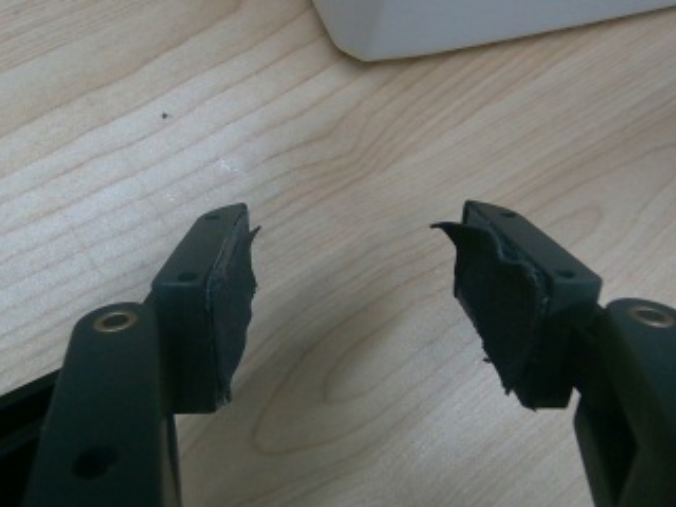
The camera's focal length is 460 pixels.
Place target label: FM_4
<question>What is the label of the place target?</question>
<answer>The place target's label is FM_4.</answer>
<question>From the camera, how far is the spot at [470, 24]?</question>
<answer>13.9 cm.</answer>
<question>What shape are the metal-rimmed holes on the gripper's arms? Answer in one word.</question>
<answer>Round</answer>
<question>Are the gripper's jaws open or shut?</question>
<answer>The gripper's jaws are open.</answer>
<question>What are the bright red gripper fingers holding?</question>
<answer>The gripper fingers are dark, not bright red, and they aren't holding anything.</answer>
<question>Determine whether point [132, 102] or point [224, 303] is closer to the camera.</question>
<answer>Point [224, 303].</answer>
